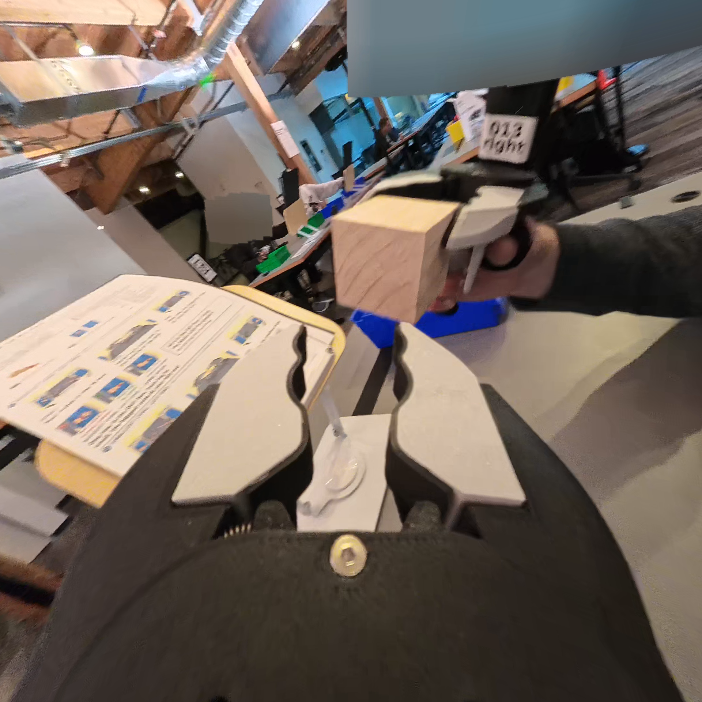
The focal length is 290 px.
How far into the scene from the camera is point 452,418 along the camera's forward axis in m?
0.08

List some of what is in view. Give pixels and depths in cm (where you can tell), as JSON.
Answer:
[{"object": "printed instruction sheet", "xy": [132, 353], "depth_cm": 38.7}, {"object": "clear suction cup", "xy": [341, 467]}, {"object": "grey table", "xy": [570, 380], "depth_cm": 38.6}]

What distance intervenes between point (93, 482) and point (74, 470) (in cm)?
2.5

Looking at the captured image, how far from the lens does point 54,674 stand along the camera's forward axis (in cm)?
4.0

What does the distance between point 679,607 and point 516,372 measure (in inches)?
10.72

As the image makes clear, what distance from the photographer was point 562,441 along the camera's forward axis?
33.8 centimetres

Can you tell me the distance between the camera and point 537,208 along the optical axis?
0.609ft

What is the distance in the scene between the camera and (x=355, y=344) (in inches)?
30.45

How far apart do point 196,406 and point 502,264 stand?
20.1 centimetres

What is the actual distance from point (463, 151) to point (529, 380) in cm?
162.7

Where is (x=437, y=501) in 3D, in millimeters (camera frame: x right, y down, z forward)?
(19, 33, 64)

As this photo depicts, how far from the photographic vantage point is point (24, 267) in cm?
325.5

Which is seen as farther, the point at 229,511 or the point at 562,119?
the point at 562,119

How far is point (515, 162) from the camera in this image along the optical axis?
0.23 m

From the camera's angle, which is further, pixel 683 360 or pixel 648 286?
pixel 683 360

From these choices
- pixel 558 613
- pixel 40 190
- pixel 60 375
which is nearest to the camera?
pixel 558 613

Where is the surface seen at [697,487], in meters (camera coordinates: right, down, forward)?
(0.299, 0.118, 0.254)

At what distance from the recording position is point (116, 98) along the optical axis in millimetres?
2820
